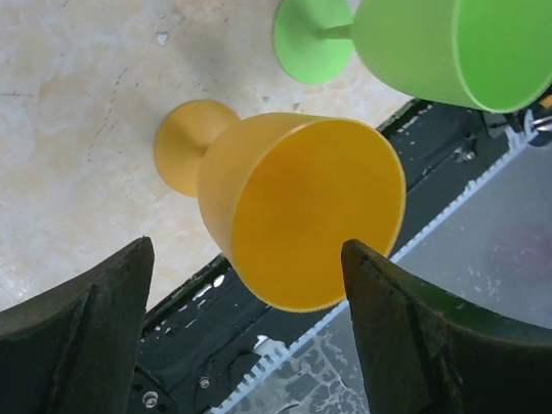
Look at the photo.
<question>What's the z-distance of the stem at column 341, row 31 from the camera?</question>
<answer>Its depth is about 11.2 inches.</answer>
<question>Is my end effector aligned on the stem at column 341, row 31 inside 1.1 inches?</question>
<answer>No</answer>
